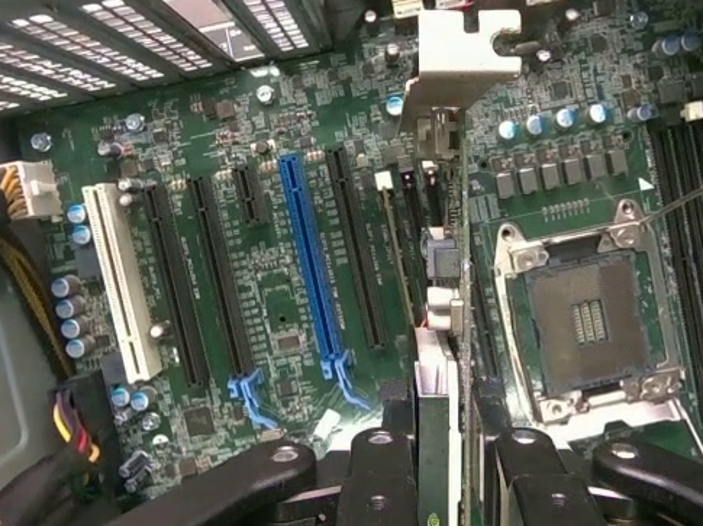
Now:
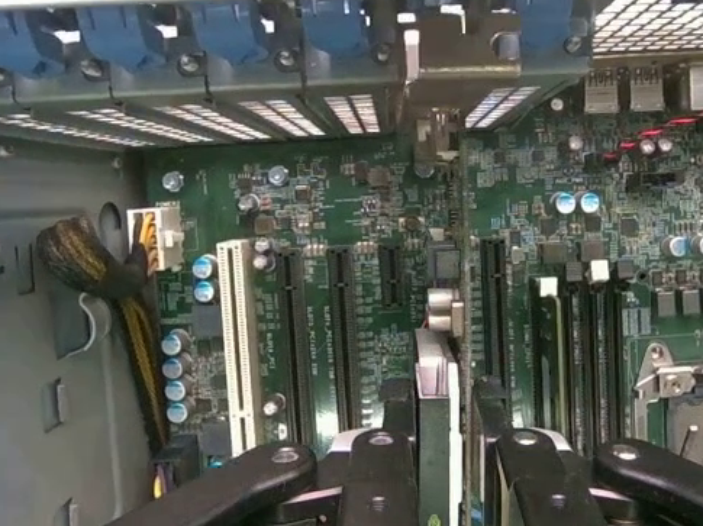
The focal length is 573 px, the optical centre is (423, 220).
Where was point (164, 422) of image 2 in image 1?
[68, 360]
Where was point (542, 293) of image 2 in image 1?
[380, 188]
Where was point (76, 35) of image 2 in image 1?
out of view
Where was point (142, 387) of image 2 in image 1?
[40, 329]
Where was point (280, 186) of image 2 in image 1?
[139, 131]
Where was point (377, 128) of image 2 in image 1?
[207, 63]
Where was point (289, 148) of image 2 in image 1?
[141, 96]
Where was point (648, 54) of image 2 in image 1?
out of view
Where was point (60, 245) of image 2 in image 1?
out of view
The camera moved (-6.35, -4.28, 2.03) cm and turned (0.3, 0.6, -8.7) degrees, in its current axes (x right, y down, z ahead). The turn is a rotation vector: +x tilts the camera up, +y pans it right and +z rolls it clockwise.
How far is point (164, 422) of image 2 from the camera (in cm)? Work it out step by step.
In image 1: (68, 360)
Lens distortion: small
With the camera's turn undone = (68, 360) rotated by (-0.3, -0.6, 8.7) degrees = (42, 308)
Disparity in x = 42 - 164 = -122 px
Pixels from centre = 42 - 423 = -381 px
Depth = (focal length · move right - pixels from centre · move ahead) / disparity = (573 · (-6.35) - (-381) · 2.03) / (-122) = (-3638.55 - (-773.43)) / (-122) = -2865.12 / (-122) = 23.5 cm
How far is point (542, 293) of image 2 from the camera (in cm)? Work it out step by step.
In image 1: (380, 188)
Lens distortion: small
With the camera's turn undone = (380, 188) rotated by (-0.3, -0.6, 8.7) degrees = (379, 184)
Disparity in x = 379 - 542 = -163 px
Pixels from centre = 379 - 423 = -44 px
Depth = (focal length · move right - pixels from centre · move ahead) / disparity = (573 · (-6.35) - (-44) · 2.03) / (-163) = (-3638.55 - (-89.32)) / (-163) = -3549.23 / (-163) = 21.8 cm
